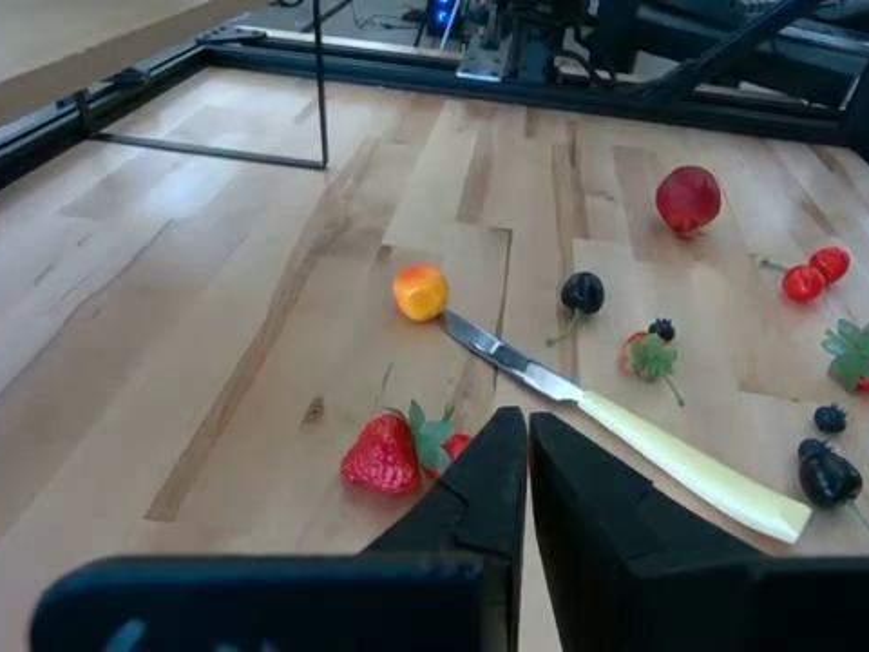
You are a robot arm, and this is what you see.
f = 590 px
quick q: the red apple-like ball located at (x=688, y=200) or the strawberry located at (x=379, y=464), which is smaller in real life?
strawberry
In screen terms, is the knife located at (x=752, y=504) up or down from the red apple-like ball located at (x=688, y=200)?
down
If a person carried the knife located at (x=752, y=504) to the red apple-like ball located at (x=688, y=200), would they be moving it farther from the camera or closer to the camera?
farther
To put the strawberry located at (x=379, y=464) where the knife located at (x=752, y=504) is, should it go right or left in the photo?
right
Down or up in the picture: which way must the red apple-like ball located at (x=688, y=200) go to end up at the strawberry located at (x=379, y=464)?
down
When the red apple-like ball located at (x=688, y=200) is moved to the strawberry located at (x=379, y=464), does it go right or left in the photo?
left
